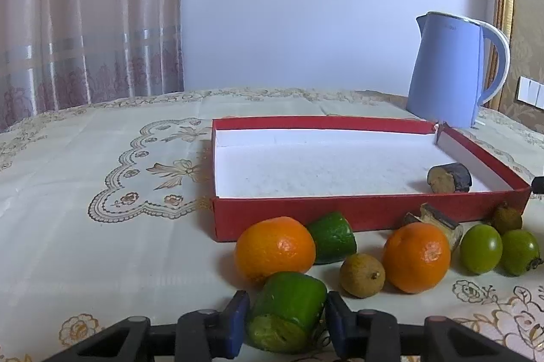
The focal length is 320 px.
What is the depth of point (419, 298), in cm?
18.0
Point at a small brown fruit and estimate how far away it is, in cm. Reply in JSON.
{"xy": [363, 274], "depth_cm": 17.3}
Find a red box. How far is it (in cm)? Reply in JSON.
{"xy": [303, 168], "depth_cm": 31.9}
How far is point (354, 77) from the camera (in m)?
1.127
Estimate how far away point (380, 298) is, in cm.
18.0
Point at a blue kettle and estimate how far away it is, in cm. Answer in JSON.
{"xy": [446, 87], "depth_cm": 52.3}
